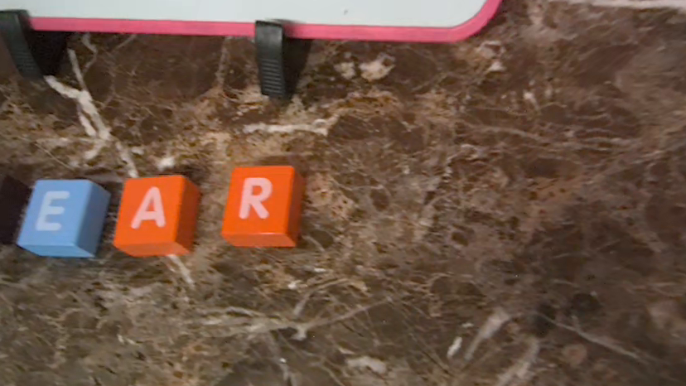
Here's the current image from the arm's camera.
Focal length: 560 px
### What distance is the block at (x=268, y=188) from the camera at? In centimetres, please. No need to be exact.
24 centimetres.

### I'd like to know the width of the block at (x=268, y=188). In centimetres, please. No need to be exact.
3 centimetres.

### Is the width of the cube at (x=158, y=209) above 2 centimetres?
Yep.

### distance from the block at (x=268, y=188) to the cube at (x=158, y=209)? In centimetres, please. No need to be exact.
5 centimetres.

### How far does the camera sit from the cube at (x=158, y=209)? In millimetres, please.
245 millimetres.

